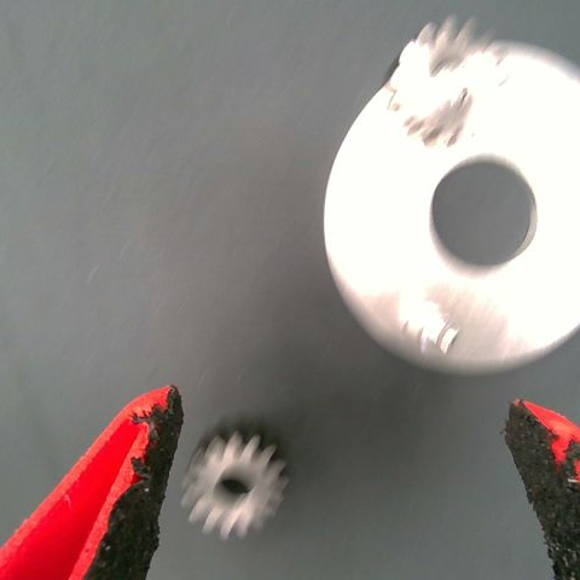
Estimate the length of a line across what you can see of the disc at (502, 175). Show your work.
Physical size ≈ 14.2 cm
Edge pixels: (387, 347), (575, 68)
Size in pixels = √((575 − 387)² + (347 − 68)²) = 336 px
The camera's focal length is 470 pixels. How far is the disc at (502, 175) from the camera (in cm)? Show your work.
Distance from the camera = focal length × physical size / size in pixels = 470 × 14.2 / 336 = 19.9 cm
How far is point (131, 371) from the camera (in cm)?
20.8
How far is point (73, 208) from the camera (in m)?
0.195
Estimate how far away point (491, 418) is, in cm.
21.9
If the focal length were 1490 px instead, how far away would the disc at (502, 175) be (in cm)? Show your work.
Distance from the camera = focal length × physical size / size in pixels = 1490 × 14.2 / 336 = 63.0 cm
